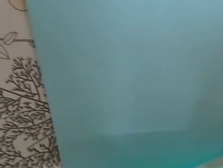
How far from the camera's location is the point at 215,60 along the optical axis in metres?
0.14

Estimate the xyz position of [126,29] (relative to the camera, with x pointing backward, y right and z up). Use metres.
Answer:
(-0.124, 0.007, 0.025)

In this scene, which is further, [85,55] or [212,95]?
[212,95]

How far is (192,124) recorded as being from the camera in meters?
0.14

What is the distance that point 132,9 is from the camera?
0.408 feet

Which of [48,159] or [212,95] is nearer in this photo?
[48,159]

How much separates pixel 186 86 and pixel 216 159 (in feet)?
0.16

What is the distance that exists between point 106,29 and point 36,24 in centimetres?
2.9

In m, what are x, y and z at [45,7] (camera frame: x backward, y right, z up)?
(-0.115, -0.026, 0.031)

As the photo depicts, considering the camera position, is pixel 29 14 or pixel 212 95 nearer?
pixel 29 14

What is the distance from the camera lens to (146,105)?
12.9 centimetres

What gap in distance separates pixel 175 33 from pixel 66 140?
0.07 m

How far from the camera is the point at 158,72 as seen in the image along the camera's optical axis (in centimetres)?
13.0

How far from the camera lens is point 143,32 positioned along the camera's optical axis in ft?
0.42

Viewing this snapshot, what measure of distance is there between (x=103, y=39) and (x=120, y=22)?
0.01 metres

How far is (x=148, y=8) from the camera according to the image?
0.13m

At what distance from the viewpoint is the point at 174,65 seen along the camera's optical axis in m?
0.13
